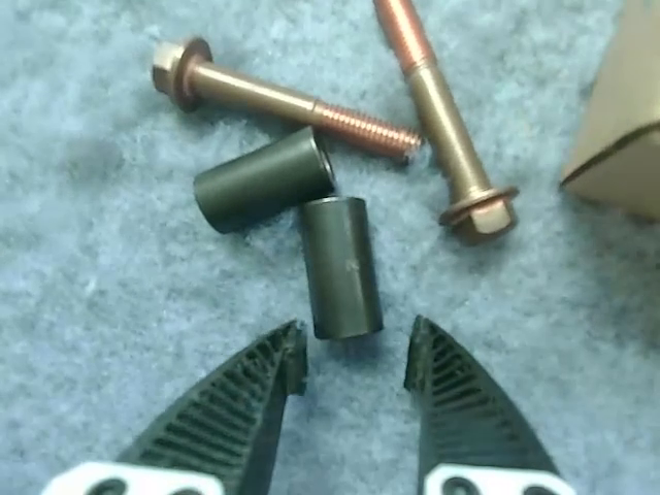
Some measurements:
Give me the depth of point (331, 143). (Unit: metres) about 0.131 metres
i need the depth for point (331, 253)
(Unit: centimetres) about 11.5 centimetres
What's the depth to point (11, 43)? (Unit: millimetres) about 149 millimetres
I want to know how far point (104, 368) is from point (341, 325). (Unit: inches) about 3.0 inches
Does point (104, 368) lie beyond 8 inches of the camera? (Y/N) N
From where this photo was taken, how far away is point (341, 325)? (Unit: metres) about 0.114 metres
